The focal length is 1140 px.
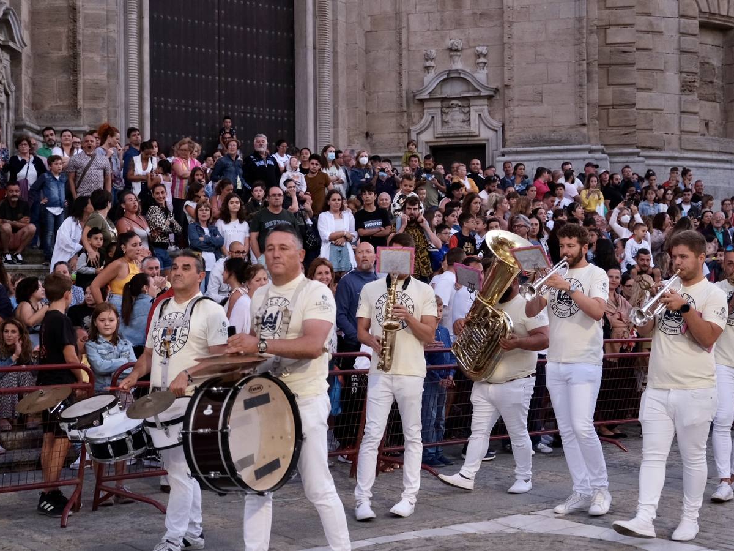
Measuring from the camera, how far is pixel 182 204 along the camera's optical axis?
14887 mm

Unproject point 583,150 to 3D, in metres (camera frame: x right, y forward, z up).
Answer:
(4.72, 24.84, 2.72)

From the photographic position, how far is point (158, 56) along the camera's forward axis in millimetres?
22424

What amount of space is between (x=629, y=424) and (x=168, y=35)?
13290 mm

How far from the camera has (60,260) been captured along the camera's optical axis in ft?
41.3

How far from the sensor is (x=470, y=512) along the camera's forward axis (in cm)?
846

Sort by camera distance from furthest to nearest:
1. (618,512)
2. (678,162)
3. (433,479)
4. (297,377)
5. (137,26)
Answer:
(678,162)
(137,26)
(433,479)
(618,512)
(297,377)

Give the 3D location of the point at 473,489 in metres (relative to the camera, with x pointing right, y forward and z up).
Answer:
(0.86, 9.23, -1.73)

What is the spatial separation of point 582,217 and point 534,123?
7.10 m

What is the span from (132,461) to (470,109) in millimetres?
17434

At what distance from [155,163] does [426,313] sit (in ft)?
26.6

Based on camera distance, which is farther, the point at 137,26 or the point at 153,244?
the point at 137,26

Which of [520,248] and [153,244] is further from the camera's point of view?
[153,244]

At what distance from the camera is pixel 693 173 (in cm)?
2647

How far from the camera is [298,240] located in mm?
6722

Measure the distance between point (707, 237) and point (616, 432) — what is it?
8.93 metres

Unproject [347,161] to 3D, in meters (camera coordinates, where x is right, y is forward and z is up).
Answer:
(-0.34, 19.33, 1.92)

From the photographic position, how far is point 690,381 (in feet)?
24.7

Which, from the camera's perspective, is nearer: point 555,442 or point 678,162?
point 555,442

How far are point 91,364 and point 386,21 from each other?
59.1 feet

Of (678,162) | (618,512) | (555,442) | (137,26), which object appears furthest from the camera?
(678,162)

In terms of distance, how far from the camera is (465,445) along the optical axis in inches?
455

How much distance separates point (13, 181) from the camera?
14.3 metres
